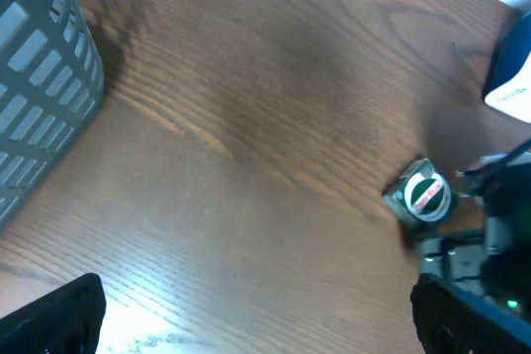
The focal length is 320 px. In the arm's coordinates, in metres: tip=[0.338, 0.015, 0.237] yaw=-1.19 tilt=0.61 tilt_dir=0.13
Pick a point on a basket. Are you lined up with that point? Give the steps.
Basket: at (6, 109)
Where the gripper would land if lowered vertically: (212, 242)
Offset right in the picture ≈ -0.127 m
Offset up in the picture ≈ 0.082 m
Picture right, in the arm's axes = (cos(yaw), sin(yaw)) = (cos(-1.19), sin(-1.19)) = (0.372, -0.928)
Picture up, in the arm's axes = (-sin(yaw), cos(yaw)) = (0.928, 0.372)
Move = offset right × picture right + offset up × picture up = -0.127 × (0.372, -0.928) + 0.082 × (0.928, 0.372) = (0.029, 0.148) m
Goal = tip + move = (0.338, 0.015) + (0.029, 0.148) = (0.367, 0.163) m
Distance to move = √(0.029² + 0.148²) = 0.151 m
Lined up (within 0.02 m)? 0.151 ≥ 0.02, so no
